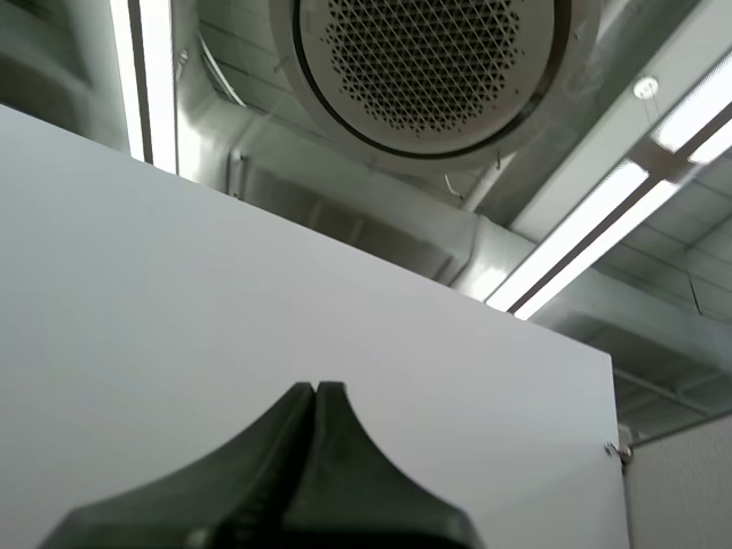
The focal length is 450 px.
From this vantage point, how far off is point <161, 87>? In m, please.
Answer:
Around 1.442 meters
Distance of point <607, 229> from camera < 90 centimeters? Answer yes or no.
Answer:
No
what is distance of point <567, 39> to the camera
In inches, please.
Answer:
Around 48.0 inches
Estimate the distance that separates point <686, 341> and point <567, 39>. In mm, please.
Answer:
Around 1675 millimeters
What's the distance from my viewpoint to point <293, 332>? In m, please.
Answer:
Around 0.521 meters
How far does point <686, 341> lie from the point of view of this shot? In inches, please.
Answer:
Around 84.5 inches
